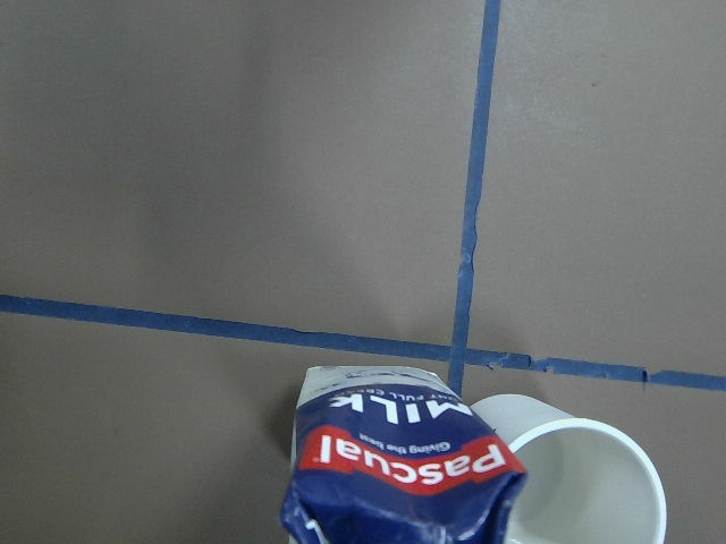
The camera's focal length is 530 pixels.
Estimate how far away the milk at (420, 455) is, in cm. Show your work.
Physical span ≈ 7.1 cm
Edge pixels: (292, 455), (514, 455)
Span in pixels = 514 - 292 = 222 px
Distance = focal length · physical span / span in pixels = 530 · 7.1 / 222 = 17.0 cm
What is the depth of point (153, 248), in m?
0.311
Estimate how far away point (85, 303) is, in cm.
30.6
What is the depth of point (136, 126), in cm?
31.2
